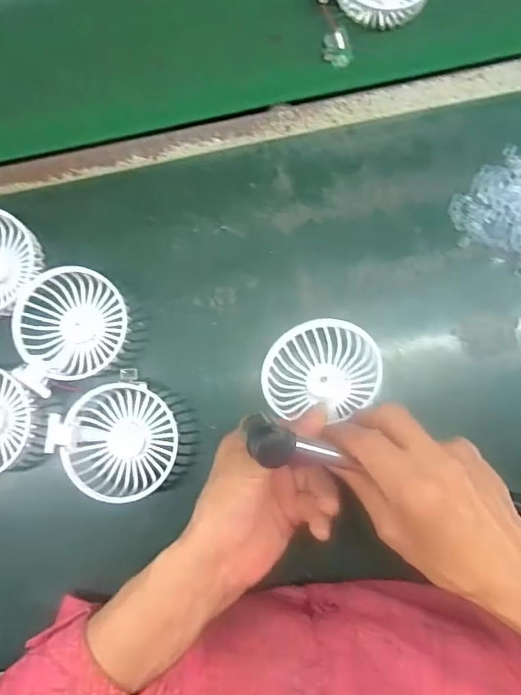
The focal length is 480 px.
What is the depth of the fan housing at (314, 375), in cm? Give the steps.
Edge pixels: (261, 369), (383, 369)
True span ≈ 9.6 cm
Span in pixels = 383 - 261 = 122 px
Depth = focal length * true span / span in pixels = 480 * 9.6 / 122 = 37.8 cm
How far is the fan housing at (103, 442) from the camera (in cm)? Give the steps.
Edge pixels: (44, 442), (178, 442)
True span ≈ 10.7 cm
Span in pixels = 178 - 44 = 134 px
Depth = focal length * true span / span in pixels = 480 * 10.7 / 134 = 38.3 cm
